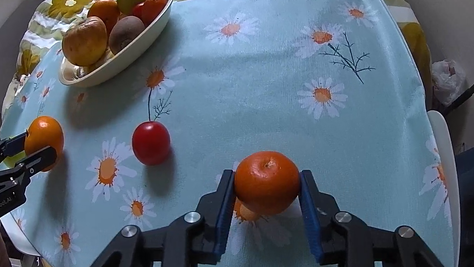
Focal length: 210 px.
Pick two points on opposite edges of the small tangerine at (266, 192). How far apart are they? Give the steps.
Actual span ~ 3.6 cm
Edges: (266, 216), (268, 150)
Span in the image = sqrt((268 - 266)**2 + (216 - 150)**2) = 66 px
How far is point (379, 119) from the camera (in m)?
0.15
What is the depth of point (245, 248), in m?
0.12
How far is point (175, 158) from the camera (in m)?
0.15
